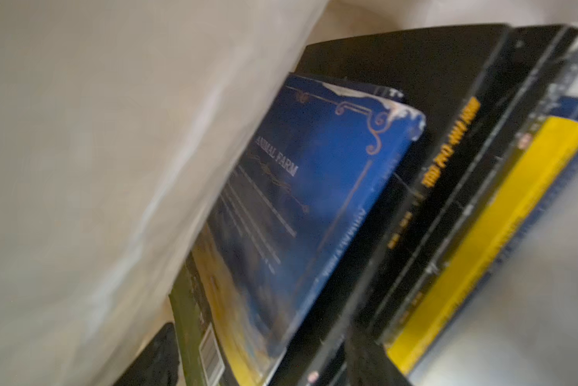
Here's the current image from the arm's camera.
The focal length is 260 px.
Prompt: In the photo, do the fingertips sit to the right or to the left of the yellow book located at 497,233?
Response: left

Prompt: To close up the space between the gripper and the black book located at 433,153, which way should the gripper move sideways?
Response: right

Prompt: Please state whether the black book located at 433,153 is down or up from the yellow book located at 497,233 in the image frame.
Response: up

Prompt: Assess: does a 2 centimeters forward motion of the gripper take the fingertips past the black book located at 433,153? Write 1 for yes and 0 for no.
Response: 0

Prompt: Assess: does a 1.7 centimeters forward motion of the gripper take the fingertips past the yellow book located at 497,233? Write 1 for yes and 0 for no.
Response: 0

